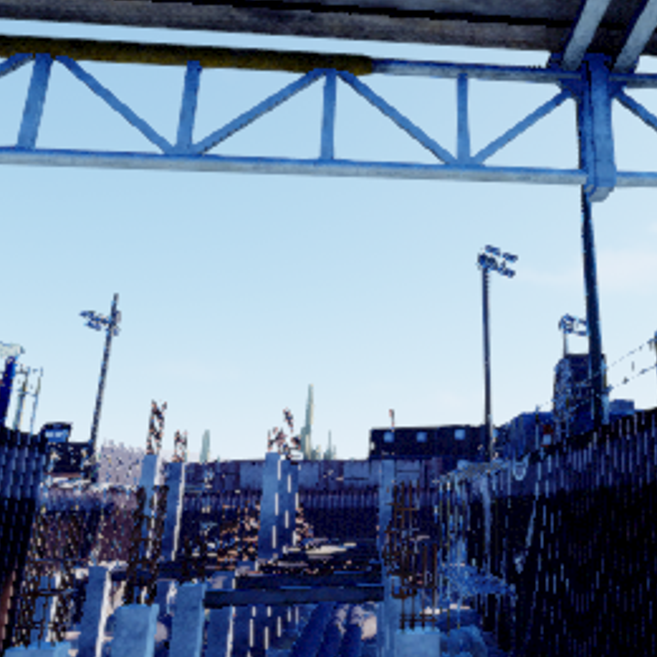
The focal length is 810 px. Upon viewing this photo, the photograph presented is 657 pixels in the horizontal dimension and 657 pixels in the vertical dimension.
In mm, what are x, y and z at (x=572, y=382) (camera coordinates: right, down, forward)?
(7401, 1557, 23923)

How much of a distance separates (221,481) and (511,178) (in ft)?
224

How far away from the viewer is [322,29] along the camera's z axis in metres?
2.84

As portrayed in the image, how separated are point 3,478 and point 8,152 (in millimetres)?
15962

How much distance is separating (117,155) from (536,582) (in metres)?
23.9

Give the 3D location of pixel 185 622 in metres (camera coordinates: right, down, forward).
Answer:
(-3.04, 6.72, 21.97)

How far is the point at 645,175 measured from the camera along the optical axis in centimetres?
277

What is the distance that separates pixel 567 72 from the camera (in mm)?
2868

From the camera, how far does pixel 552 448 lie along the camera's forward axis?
2254 cm

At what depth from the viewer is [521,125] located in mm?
2850

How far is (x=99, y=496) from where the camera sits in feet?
166

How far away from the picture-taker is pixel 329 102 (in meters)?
2.90

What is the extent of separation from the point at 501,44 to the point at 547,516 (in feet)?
72.3

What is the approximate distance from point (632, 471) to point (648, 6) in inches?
552

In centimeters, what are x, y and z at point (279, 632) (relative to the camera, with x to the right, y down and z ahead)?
(-164, 1346, 4146)

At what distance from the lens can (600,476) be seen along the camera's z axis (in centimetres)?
1750

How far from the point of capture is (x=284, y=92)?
293cm
